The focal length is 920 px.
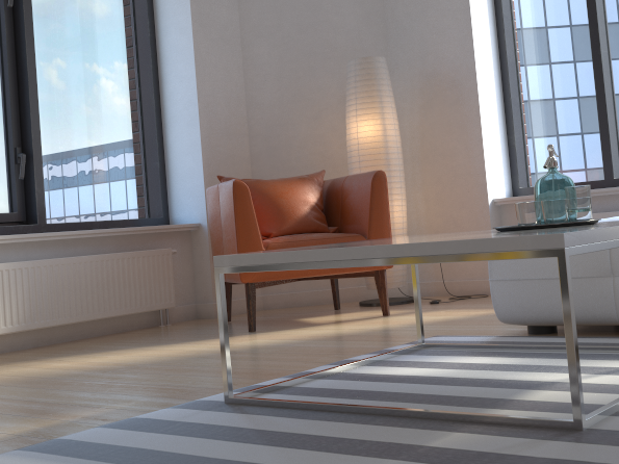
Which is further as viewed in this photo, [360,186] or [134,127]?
[134,127]

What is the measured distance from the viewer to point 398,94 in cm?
619

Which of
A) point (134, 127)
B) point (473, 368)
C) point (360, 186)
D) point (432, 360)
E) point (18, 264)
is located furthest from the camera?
point (134, 127)

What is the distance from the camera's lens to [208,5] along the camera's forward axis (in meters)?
5.89

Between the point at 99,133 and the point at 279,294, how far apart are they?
157 centimetres

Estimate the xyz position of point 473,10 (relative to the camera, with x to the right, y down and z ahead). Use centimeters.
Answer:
(105, -142, 586)

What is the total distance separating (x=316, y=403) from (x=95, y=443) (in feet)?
1.95

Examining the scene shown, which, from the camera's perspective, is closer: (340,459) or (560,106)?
(340,459)

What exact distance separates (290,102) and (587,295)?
307cm

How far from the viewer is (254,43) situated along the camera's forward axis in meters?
6.13

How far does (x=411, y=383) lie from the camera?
2820mm

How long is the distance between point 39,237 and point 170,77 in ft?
5.09

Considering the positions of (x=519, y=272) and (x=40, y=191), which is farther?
(x=40, y=191)

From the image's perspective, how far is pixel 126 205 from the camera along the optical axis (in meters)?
5.87

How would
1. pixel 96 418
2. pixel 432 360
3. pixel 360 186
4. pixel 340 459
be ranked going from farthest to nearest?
pixel 360 186 > pixel 432 360 > pixel 96 418 > pixel 340 459

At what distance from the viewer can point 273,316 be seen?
5571mm

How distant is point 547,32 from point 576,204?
3.47 metres

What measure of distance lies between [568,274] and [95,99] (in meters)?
4.23

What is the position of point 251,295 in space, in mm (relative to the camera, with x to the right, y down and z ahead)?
(-301, 328, 4784)

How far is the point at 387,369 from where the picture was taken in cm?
312

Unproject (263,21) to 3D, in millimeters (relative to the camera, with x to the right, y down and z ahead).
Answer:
(-308, -1418, 6136)

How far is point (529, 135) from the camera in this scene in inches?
241

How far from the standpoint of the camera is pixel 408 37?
20.1 feet
